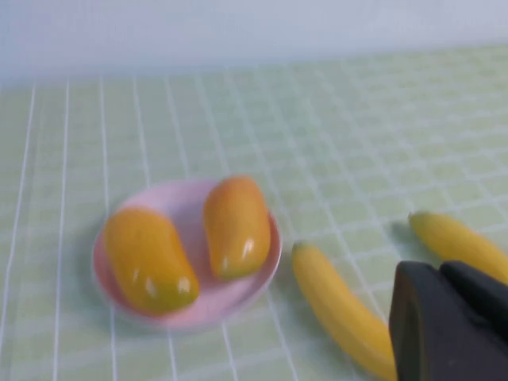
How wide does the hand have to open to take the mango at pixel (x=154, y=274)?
Just about 6.6 cm.
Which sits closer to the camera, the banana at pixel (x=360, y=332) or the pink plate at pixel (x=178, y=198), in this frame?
The banana is the nearer one.
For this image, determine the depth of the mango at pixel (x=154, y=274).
I'd estimate 41.3 cm.
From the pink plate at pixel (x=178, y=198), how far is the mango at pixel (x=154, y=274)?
I'd say 14.6 cm.
